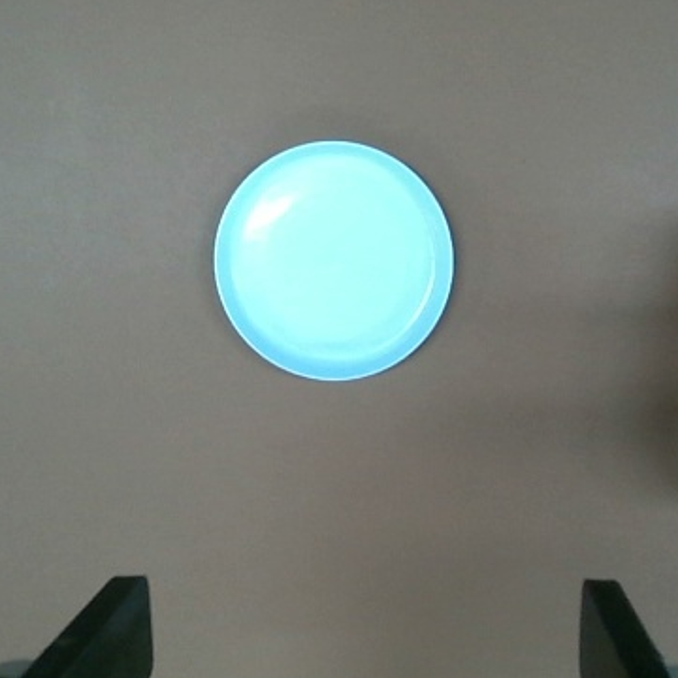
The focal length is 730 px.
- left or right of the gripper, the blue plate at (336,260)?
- left
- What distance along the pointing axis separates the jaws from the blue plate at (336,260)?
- 16.9in.
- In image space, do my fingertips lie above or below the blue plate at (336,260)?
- Below.
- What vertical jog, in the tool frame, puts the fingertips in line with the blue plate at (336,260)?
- Up: 3.6in.
